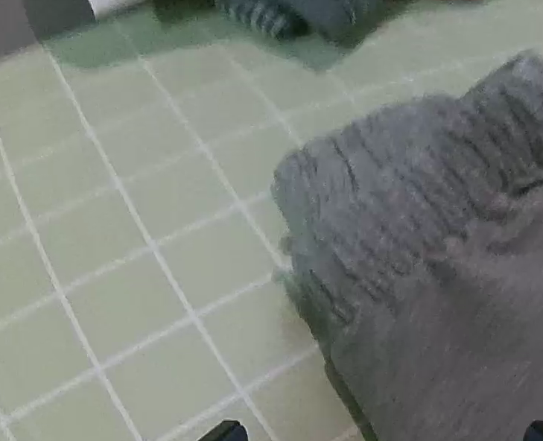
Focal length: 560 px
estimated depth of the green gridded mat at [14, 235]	24.8 centimetres
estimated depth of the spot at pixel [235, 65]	32.7 centimetres
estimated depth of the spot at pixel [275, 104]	31.4 centimetres
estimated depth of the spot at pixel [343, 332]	22.1 centimetres
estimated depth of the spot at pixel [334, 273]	23.0 centimetres
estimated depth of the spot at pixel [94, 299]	23.7 centimetres
